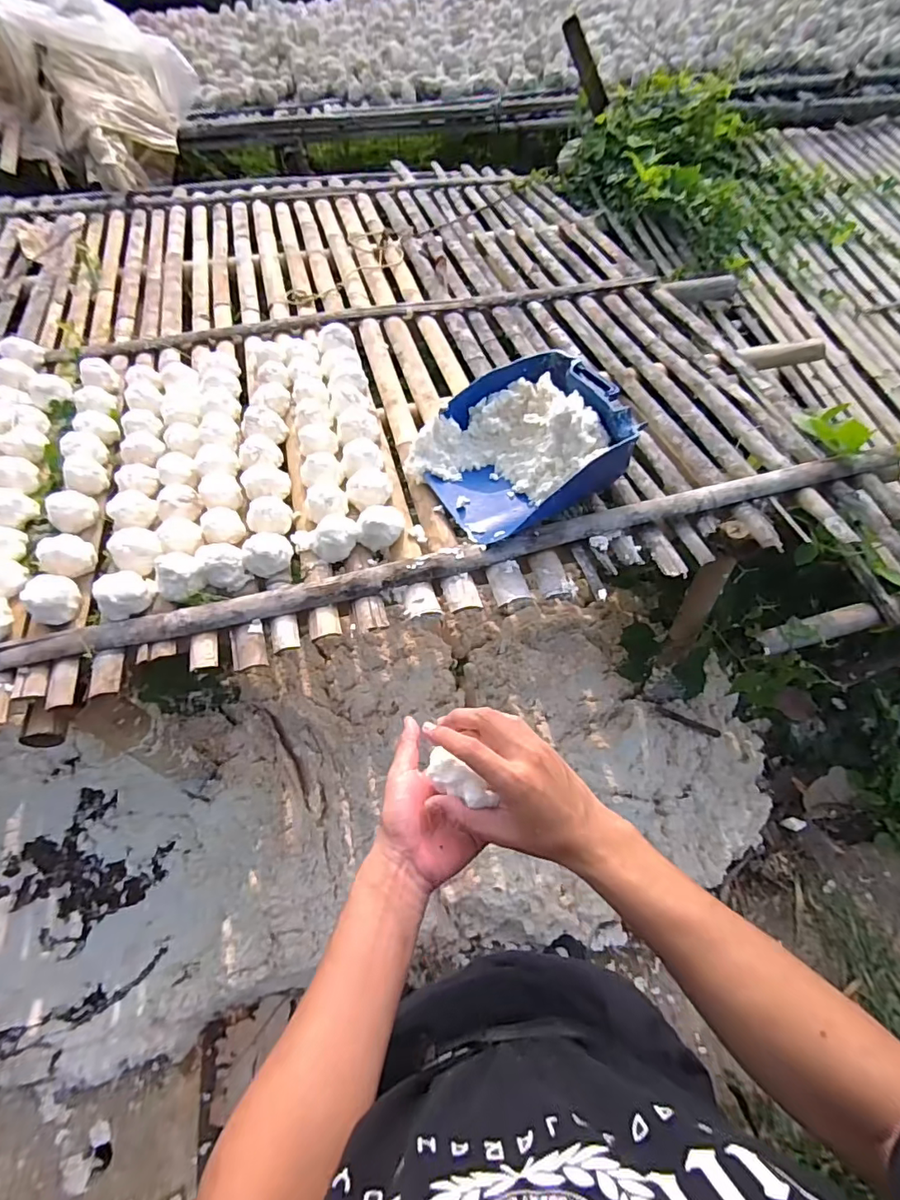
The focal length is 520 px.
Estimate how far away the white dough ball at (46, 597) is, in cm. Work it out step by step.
Endpoints: (19, 599), (82, 599)
Real size ≈ 9.4 cm
Apparent size = 82 − 19 = 63 px
Distance from the camera = focal length × real size / apparent size = 520 × 9.4 / 63 = 77.6 cm
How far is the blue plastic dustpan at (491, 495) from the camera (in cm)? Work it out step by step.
Endpoints: (432, 494), (617, 387)
Real size ≈ 37.4 cm
Apparent size = √((617 − 432)² + (494 − 387)²) = 214 px
Distance from the camera = focal length × real size / apparent size = 520 × 37.4 / 214 = 90.9 cm
